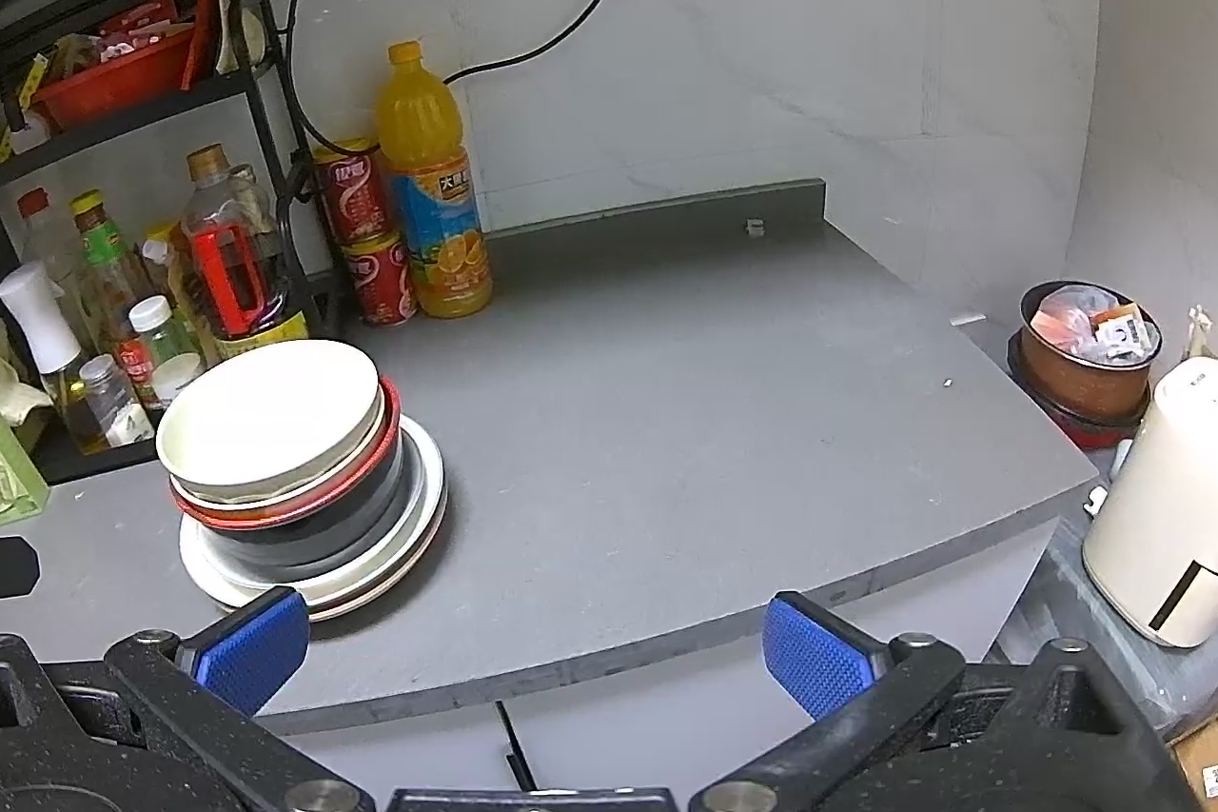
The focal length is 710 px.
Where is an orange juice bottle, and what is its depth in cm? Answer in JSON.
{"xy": [416, 110], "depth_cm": 59.5}
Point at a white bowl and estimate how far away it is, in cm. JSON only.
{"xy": [284, 411], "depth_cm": 43.3}
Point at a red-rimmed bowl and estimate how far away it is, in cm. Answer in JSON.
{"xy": [373, 454], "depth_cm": 41.1}
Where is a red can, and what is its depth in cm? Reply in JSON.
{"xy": [379, 266], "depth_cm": 69.2}
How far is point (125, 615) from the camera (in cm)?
46.6
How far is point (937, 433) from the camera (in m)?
0.50
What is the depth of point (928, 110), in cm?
75.5
